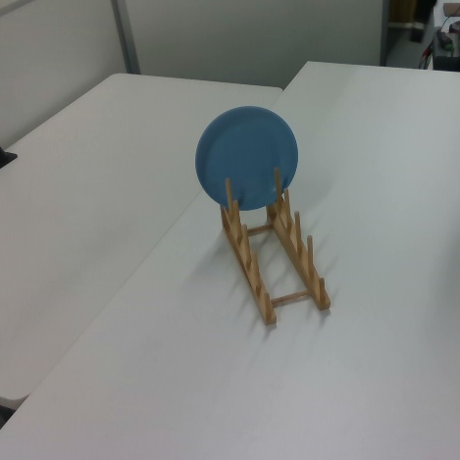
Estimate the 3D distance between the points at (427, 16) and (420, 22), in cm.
2.6
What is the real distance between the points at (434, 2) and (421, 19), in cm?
4.0
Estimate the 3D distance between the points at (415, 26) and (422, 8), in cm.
10.0
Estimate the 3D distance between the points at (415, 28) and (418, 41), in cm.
2.6
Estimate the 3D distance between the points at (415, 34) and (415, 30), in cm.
0.8
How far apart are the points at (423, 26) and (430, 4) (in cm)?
5.0
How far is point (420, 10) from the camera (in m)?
1.054
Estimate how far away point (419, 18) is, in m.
0.948
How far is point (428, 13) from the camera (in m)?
0.939
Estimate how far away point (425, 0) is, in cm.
93.1
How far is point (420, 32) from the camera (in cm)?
97.8
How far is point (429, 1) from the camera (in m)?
0.930
